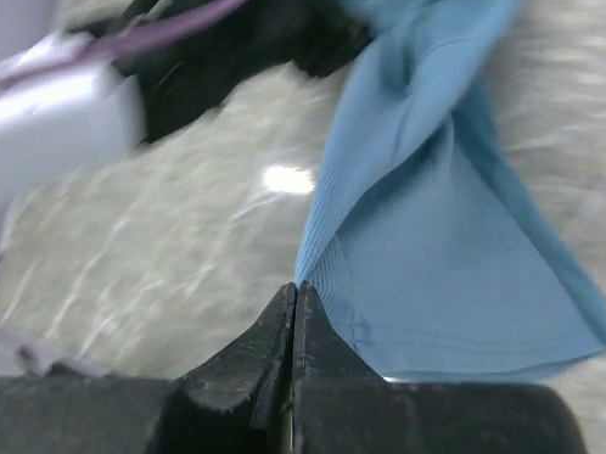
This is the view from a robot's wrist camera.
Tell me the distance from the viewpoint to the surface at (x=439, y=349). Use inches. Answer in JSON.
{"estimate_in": 17.0}
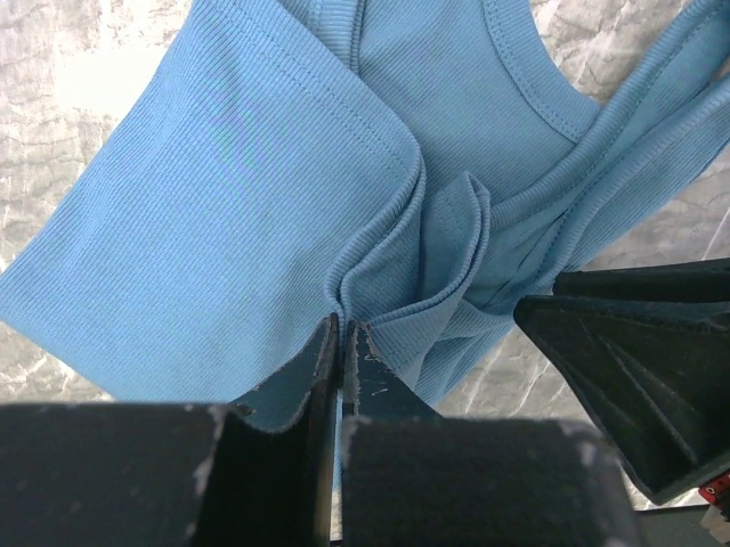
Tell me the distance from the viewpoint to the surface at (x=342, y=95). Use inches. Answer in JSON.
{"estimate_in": 6.5}
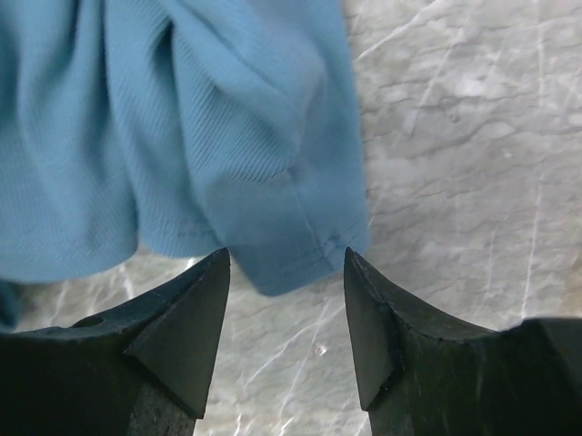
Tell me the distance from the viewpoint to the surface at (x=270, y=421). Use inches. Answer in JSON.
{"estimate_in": 8.1}
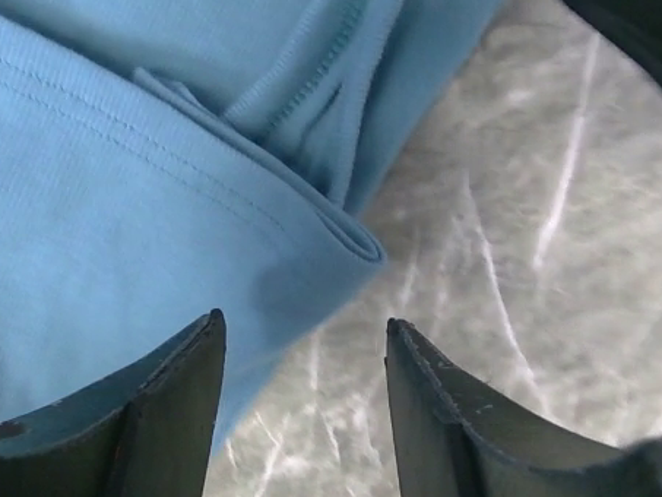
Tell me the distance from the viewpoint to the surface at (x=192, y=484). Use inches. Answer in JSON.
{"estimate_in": 4.6}
